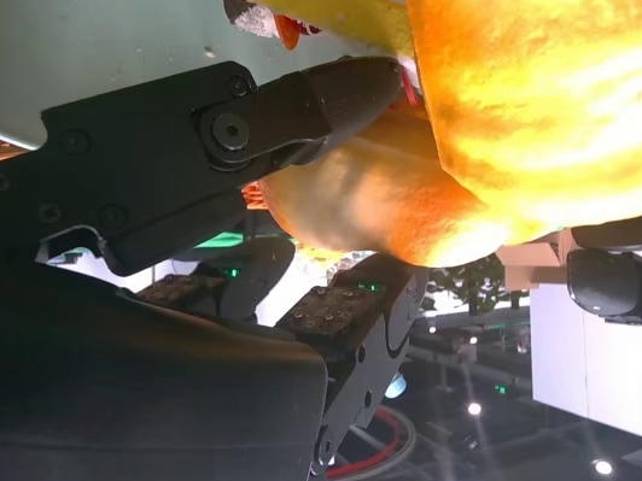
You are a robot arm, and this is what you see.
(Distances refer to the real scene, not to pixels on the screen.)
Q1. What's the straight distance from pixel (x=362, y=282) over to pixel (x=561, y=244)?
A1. 88 inches

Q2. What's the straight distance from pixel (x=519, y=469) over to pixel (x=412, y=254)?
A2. 202 inches

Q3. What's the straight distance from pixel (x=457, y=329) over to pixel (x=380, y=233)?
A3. 243 inches

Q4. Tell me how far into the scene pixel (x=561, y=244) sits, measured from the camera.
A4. 82 inches

